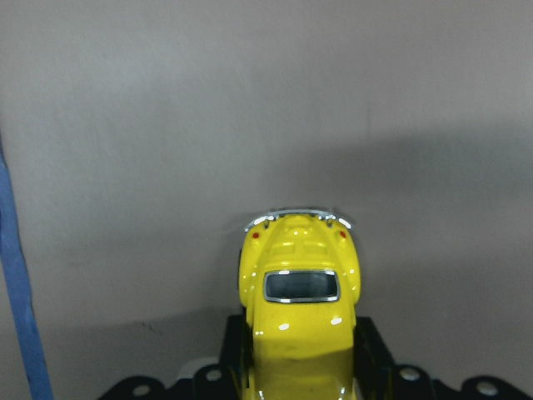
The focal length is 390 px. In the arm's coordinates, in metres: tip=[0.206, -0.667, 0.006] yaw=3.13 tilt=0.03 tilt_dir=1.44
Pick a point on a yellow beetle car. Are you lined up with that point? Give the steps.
Yellow beetle car: pixel (298, 267)
Where the gripper would land: (298, 339)
Offset right in the image ≈ -0.001 m
Offset up in the image ≈ 0.038 m
Image right, in the arm's axes = (cos(yaw), sin(yaw)) = (cos(3.13), sin(3.13)) = (-1.000, 0.012)
Image up, in the arm's axes = (-sin(yaw), cos(yaw)) = (-0.012, -1.000)
Move = offset right · image right + offset up · image up = -0.001 · (-1.000, 0.012) + 0.038 · (-0.012, -1.000) = (0.001, -0.038) m
New position = tip + move = (0.206, -0.667) + (0.001, -0.038) = (0.207, -0.705) m
Distance to move = √(0.001² + (-0.038)²) = 0.038 m
Lined up (within 0.02 m)? 0.038 ≥ 0.02, so no
